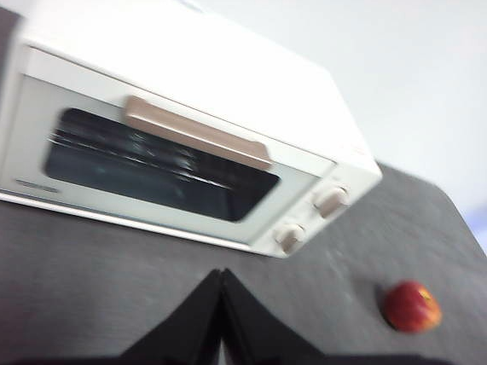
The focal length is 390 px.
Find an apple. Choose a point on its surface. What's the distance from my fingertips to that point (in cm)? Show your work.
Where the fingertips would meet: pixel (223, 296), depth ≈ 12.3 cm
Apple: pixel (412, 309), depth ≈ 57.2 cm
Ahead = object depth - fingertip depth = 57.2 - 12.3 = 44.9 cm
Right of the fingertips ≈ 28.0 cm
Down from the fingertips ≈ 12.7 cm
Total distance = √(ahead² + right² + down²) = √(44.9² + 28.0² + 12.7²) = 54.4 cm
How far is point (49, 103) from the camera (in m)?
0.299
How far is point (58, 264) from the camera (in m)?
0.396
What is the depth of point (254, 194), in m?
0.417
